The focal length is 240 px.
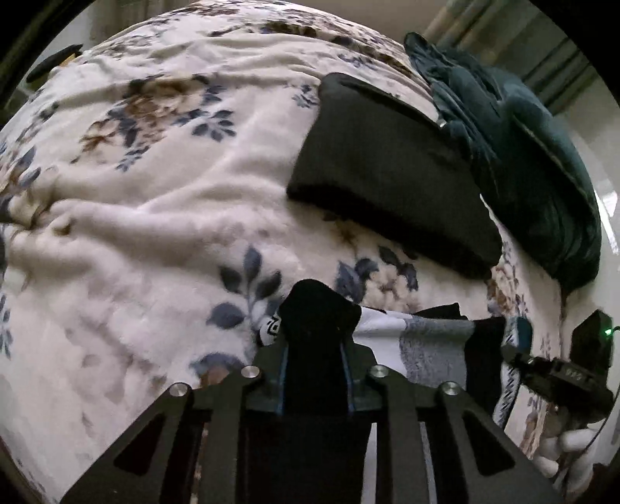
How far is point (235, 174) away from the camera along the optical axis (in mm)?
183

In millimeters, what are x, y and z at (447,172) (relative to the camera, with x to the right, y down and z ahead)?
(187, -120, 269)

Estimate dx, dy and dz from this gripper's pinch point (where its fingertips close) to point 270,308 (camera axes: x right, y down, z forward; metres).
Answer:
(-0.027, -0.002, 0.028)

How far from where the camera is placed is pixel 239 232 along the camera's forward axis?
16.3cm

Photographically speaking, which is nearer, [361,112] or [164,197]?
[164,197]

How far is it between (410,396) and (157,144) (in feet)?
0.82

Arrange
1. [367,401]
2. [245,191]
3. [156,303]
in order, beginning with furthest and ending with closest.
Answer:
[245,191] > [156,303] > [367,401]

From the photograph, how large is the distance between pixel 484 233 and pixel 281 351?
0.29 metres

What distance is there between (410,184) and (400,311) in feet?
0.41

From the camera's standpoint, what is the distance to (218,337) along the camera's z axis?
0.14m

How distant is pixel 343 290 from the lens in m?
0.18

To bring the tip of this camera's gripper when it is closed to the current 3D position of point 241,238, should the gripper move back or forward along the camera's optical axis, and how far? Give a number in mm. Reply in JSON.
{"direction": "forward", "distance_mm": 32}

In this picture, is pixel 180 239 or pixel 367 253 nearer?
pixel 180 239

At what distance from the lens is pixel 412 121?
0.27 metres

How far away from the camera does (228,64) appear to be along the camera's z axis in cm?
22.0

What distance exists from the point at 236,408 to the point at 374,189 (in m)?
0.19

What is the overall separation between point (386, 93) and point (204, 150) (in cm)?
25.8

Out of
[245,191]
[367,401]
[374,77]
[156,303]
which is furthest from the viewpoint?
[374,77]

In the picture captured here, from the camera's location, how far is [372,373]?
0.08m

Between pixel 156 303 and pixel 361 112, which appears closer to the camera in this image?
pixel 156 303

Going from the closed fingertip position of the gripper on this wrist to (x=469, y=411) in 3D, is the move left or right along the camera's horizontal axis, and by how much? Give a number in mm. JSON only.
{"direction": "right", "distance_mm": 52}

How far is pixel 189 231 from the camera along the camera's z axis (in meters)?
0.15

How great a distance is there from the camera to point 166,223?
143mm

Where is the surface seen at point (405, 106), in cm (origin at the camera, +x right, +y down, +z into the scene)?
(13.5, -22.0, 26.7)

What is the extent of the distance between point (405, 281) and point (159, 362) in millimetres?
213

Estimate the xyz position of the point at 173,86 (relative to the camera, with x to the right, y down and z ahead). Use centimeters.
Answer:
(-15.8, -20.1, 18.3)

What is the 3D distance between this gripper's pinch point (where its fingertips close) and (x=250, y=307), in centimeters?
4.6
